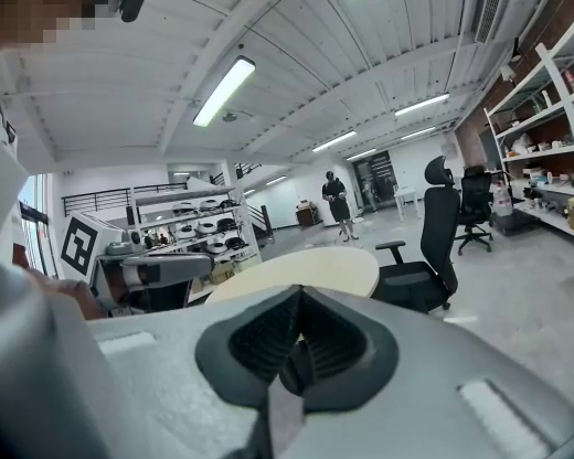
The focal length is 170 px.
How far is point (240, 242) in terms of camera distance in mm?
3244

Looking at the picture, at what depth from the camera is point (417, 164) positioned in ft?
13.306

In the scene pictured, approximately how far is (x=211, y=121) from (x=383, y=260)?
11.558 feet

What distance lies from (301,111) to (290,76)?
852 millimetres

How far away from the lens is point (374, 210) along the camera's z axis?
16.261 ft

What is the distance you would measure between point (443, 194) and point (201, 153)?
375.0 centimetres

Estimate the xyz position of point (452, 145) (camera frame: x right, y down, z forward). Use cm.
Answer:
(507.1, -247.4, 332.4)

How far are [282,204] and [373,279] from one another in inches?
199.52

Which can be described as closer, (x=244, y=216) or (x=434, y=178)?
(x=434, y=178)

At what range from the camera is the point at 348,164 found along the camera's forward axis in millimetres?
4867

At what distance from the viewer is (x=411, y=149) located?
400.6cm

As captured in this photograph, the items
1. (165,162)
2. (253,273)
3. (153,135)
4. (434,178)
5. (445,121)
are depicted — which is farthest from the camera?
(445,121)

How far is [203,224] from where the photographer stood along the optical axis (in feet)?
8.910

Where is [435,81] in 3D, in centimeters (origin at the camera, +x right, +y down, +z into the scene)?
(278.1, -274.5, 168.9)

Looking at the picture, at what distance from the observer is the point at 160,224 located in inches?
88.12

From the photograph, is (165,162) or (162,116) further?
(165,162)

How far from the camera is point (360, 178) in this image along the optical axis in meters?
4.884

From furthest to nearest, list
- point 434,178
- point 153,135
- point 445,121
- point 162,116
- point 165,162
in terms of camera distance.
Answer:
point 445,121 > point 165,162 > point 153,135 > point 162,116 > point 434,178

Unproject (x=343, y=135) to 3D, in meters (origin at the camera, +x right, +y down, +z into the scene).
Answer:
(1.241, -2.075, 3.194)

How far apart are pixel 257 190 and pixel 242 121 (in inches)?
132.00

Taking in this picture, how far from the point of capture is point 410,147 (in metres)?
3.994

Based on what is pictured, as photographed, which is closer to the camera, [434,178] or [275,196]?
[434,178]

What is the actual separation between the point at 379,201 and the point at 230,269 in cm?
470.3
